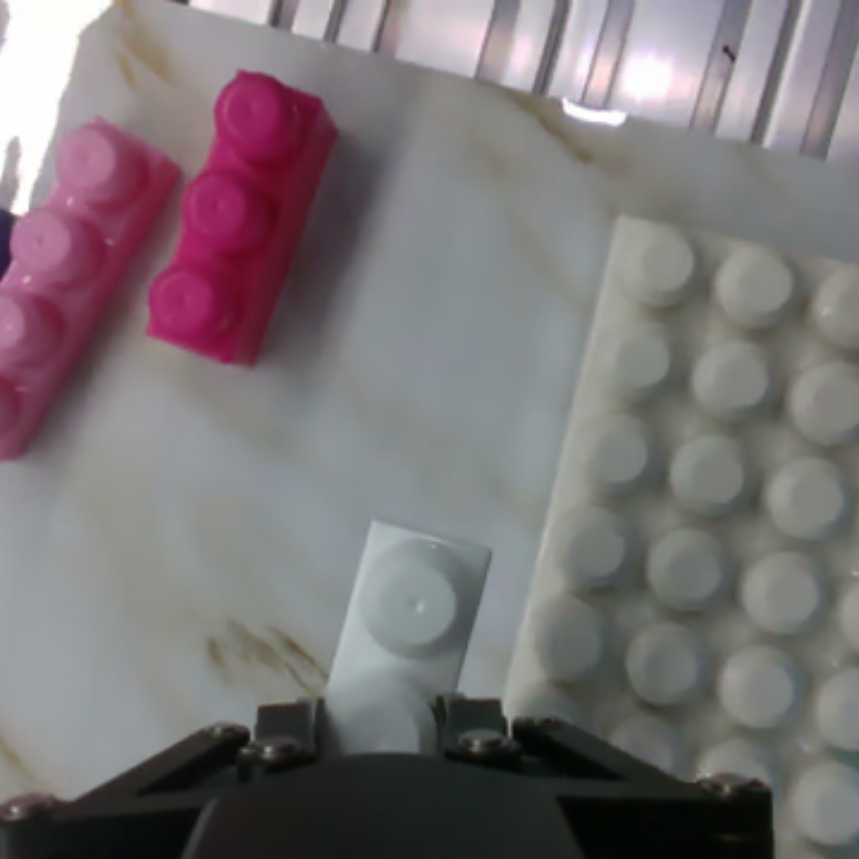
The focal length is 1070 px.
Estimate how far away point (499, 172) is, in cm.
39.0
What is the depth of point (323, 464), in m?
0.40
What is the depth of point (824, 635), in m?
0.35
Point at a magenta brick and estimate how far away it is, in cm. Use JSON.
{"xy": [244, 215], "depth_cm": 33.9}
